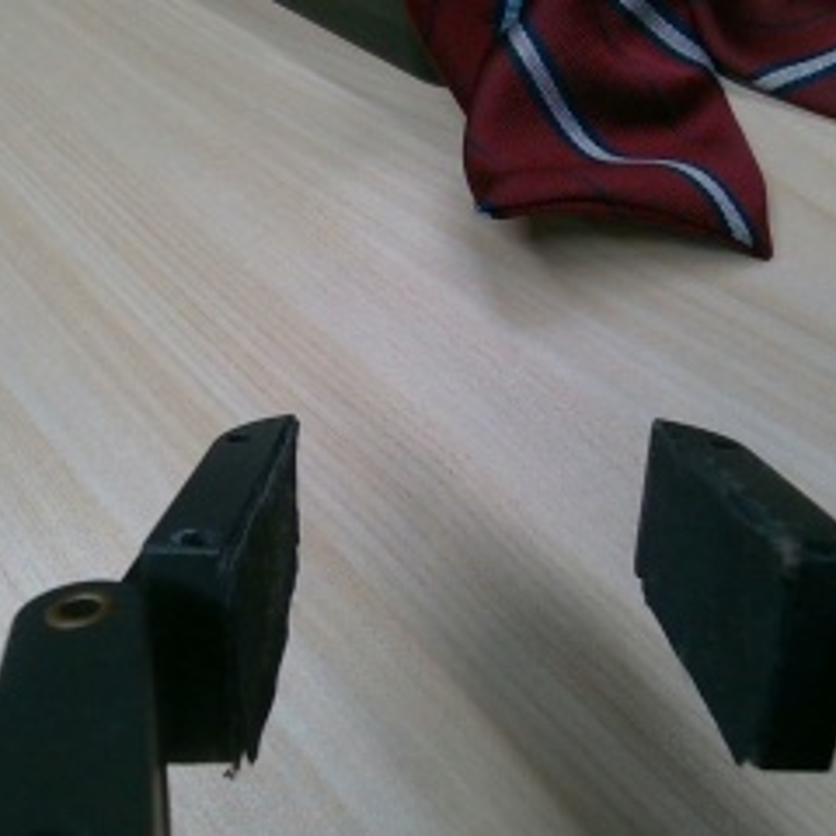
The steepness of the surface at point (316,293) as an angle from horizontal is 0 degrees.
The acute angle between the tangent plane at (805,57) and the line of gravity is 78 degrees.
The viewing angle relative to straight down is 26 degrees.
